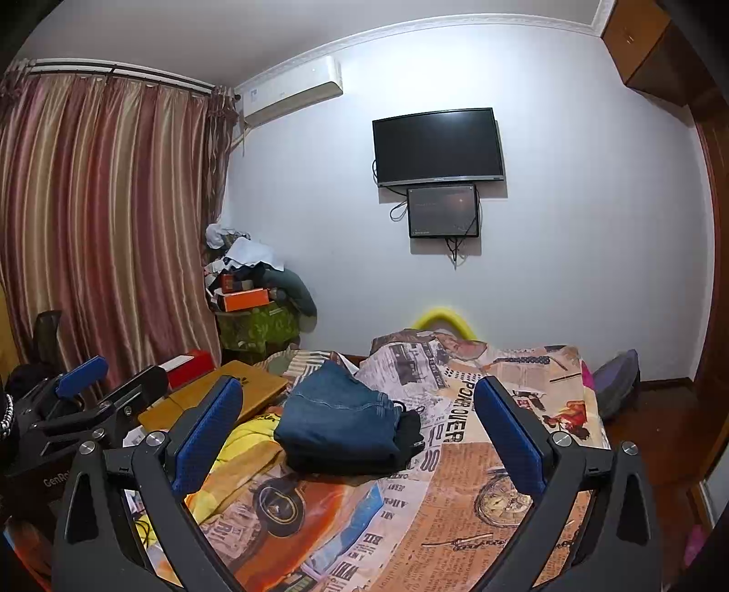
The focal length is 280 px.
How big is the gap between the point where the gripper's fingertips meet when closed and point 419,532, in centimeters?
38.5

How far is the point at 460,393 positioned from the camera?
734 mm

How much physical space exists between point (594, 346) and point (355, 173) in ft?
6.17

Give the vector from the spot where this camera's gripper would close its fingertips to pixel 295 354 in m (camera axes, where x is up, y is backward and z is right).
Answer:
(-0.226, -1.202, -0.296)

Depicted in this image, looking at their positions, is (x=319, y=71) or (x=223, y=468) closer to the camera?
(x=223, y=468)

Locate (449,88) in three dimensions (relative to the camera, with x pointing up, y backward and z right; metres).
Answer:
(1.282, -1.261, 0.564)

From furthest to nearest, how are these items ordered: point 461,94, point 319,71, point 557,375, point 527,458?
1. point 319,71
2. point 461,94
3. point 557,375
4. point 527,458

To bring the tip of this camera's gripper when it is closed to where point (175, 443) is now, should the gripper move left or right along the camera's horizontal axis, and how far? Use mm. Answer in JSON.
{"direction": "left", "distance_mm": 61}

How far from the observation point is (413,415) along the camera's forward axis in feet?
2.04

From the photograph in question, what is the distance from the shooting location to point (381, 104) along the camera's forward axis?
1462mm

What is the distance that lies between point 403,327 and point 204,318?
1.35 meters

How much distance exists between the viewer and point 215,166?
1853mm

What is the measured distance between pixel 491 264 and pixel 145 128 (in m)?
2.43

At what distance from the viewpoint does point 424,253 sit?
63.08 inches

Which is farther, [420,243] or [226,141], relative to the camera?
[226,141]

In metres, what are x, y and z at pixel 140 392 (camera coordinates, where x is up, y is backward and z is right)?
(-0.050, -0.112, -0.117)

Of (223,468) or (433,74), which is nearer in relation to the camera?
(223,468)

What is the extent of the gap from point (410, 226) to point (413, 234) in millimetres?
50

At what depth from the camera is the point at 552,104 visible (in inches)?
40.05

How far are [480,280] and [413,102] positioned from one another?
116.5 centimetres

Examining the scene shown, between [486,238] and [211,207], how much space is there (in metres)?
1.98

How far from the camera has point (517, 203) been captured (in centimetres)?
130.1

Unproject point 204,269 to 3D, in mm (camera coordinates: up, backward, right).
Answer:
(233, -1863, -1122)

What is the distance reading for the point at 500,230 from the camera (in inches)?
54.31

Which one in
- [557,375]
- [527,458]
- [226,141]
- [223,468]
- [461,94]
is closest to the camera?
[527,458]

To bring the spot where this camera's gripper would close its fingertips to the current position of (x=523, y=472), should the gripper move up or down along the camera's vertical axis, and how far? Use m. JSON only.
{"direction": "down", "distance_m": 0.025}

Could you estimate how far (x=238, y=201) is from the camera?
2110 millimetres
